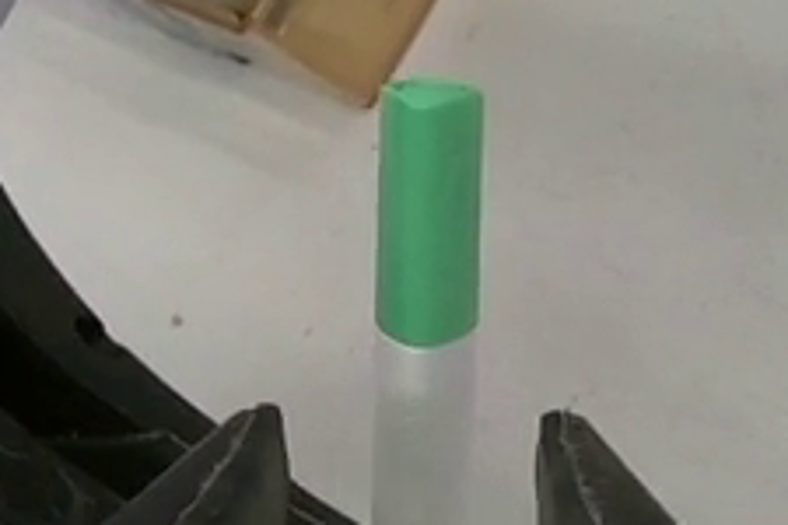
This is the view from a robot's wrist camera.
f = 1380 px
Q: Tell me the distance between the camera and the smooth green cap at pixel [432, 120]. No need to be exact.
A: 6 inches.
